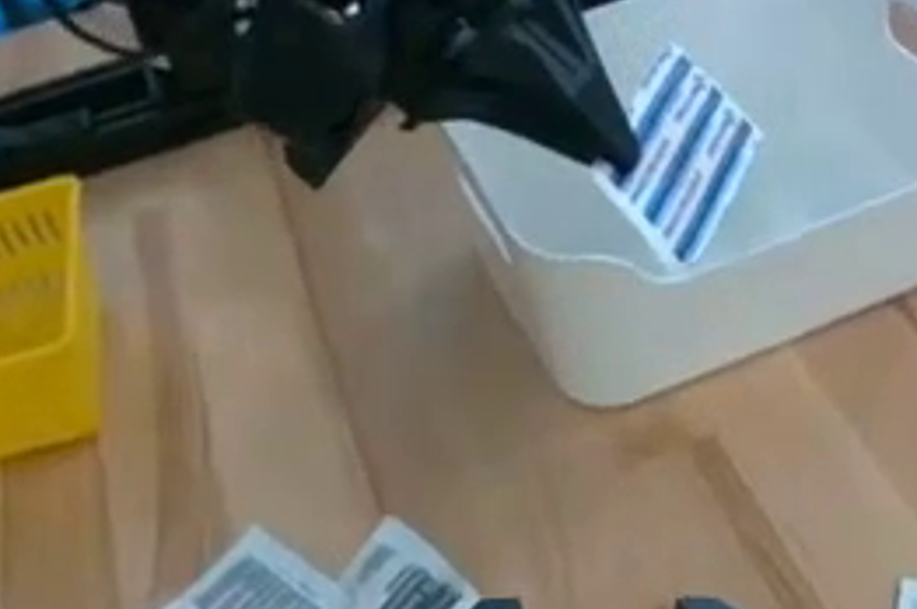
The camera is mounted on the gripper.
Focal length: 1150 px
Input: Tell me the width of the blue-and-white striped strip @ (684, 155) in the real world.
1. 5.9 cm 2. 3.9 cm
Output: 2. 3.9 cm
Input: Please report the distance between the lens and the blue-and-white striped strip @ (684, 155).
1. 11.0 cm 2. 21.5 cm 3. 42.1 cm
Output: 3. 42.1 cm
